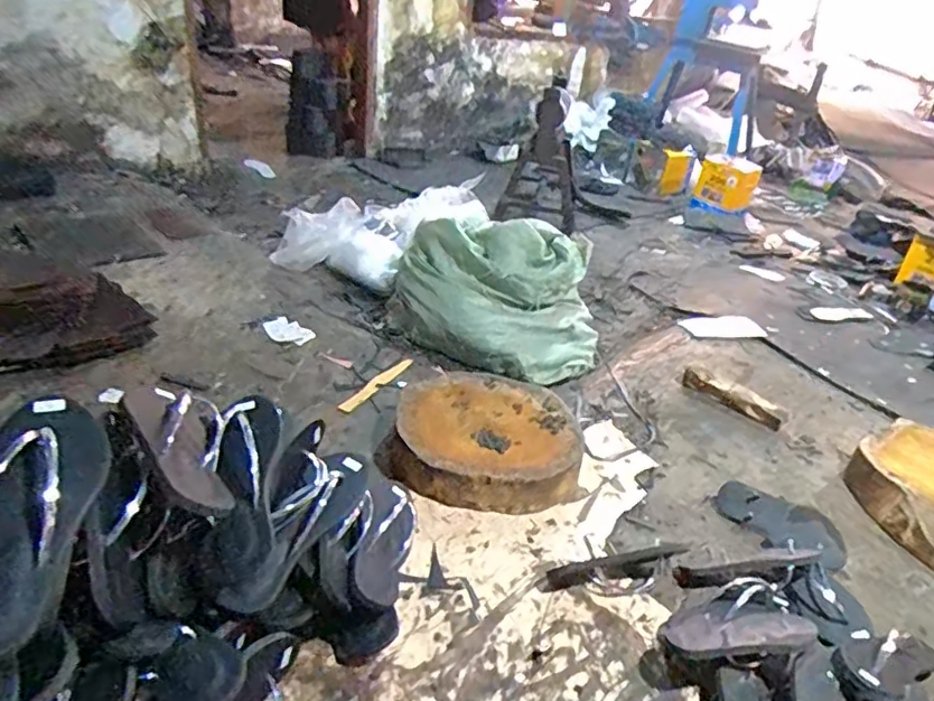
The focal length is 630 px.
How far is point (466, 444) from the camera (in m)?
1.167
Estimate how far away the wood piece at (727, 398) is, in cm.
159.2
